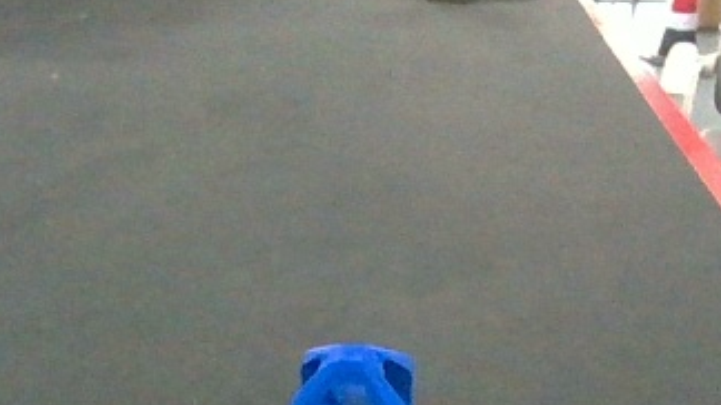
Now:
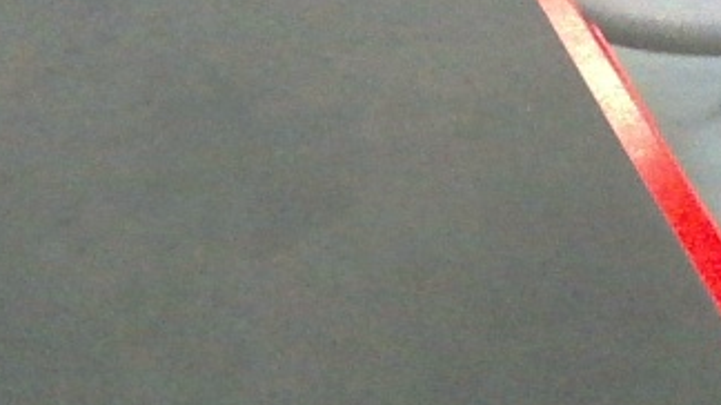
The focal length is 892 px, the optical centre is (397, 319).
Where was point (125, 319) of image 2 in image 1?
[295, 326]
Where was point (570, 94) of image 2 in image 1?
[702, 211]
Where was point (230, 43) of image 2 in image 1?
[400, 155]
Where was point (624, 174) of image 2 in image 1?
out of view
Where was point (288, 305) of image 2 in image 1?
[435, 332]
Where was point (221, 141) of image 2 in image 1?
[387, 218]
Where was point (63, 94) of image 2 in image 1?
[258, 178]
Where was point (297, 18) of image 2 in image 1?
[459, 142]
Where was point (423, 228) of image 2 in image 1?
[560, 291]
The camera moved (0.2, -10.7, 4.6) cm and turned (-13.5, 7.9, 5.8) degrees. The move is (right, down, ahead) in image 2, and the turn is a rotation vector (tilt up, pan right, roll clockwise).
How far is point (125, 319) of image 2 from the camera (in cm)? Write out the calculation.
Match in image 1: (295, 326)
Lens distortion: small
With the camera's turn undone = (295, 326) rotated by (13.5, -7.9, -5.8) degrees = (153, 127)
Disparity in y = 127 − 319 = -192 px
Pixels from centre = 127 − 319 = -192 px
Depth = (focal length × move down − pixels from centre × move ahead) / disparity = (892 × (-10.7) − (-192) × 4.6) / (-192) = (-9544.4 − (-883.2)) / (-192) = -8661.2 / (-192) = 45.1 cm
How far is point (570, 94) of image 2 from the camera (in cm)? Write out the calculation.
Match in image 1: (702, 211)
Lens distortion: small
With the camera's turn undone = (702, 211) rotated by (13.5, -7.9, -5.8) degrees = (561, -30)
Disparity in y = -30 − 94 = -124 px
Pixels from centre = -30 − 319 = -349 px
Depth = (focal length × move down − pixels from centre × move ahead) / disparity = (892 × (-10.7) − (-349) × 4.6) / (-124) = (-9544.4 − (-1605.4)) / (-124) = -7939 / (-124) = 64.0 cm
